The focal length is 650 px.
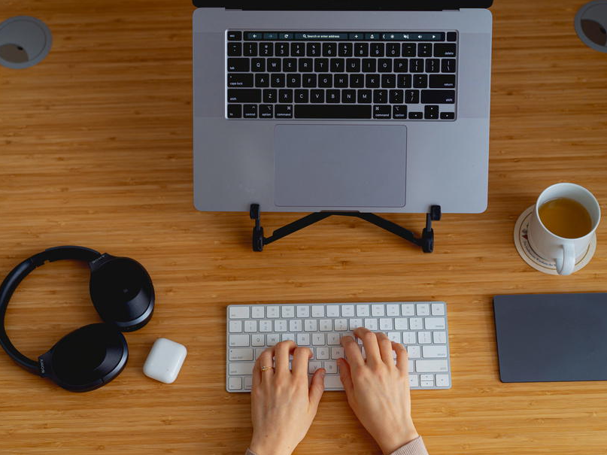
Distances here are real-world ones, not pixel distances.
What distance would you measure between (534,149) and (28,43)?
90 cm

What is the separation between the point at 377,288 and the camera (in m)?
1.04

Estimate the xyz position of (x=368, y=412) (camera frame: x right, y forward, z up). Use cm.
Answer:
(9, 94, -27)

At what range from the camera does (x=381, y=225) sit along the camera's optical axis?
105cm

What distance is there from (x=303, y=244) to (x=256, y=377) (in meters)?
0.23

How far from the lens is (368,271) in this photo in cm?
105

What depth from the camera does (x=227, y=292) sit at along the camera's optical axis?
1.04m

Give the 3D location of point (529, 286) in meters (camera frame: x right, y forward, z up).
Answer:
(0.36, 1.04, -0.09)

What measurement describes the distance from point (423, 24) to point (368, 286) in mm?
411

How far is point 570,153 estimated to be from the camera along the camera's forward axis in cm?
110

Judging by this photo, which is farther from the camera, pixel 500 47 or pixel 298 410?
pixel 500 47

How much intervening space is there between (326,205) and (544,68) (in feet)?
1.54

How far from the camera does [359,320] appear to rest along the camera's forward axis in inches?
39.9

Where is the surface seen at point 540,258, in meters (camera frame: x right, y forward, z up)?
(0.37, 1.04, -0.05)

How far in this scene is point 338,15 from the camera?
0.99m

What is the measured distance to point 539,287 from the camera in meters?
1.04

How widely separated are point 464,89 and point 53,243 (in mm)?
697

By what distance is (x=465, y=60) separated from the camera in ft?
3.24

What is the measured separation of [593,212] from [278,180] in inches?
19.0
